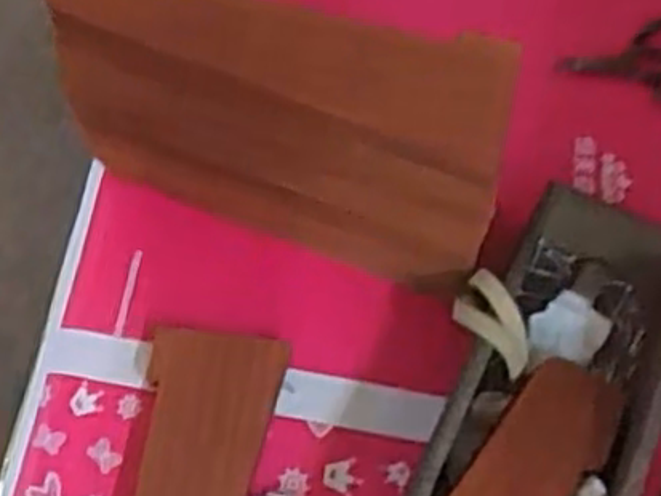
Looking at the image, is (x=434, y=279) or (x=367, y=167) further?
(x=434, y=279)

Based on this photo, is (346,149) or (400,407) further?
(400,407)

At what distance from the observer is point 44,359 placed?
0.59 metres

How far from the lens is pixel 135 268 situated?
24.49 inches

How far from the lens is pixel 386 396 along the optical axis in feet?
1.97

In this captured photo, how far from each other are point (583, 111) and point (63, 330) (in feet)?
1.23

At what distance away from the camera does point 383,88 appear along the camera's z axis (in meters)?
0.50

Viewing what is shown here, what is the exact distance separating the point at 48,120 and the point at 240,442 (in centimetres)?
97.8

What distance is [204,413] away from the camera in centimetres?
57.8

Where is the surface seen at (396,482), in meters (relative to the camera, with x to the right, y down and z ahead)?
(0.035, 0.130, 0.576)

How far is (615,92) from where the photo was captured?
706 mm

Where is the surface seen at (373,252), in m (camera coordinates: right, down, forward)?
(0.025, 0.002, 0.604)

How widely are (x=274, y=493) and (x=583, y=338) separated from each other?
0.20 metres

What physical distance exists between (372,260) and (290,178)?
92 mm

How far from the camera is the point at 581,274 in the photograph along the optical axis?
25.04 inches

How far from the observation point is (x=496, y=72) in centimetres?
49.6

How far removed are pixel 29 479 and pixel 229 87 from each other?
0.25m

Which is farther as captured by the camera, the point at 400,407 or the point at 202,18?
the point at 400,407

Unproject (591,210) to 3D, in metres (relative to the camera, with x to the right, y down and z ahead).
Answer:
(0.148, -0.022, 0.599)

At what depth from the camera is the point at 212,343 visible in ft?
1.92

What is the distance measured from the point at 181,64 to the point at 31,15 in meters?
1.05

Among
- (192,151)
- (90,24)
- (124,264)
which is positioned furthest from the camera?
(124,264)

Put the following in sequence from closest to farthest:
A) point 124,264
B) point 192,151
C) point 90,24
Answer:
point 90,24, point 192,151, point 124,264
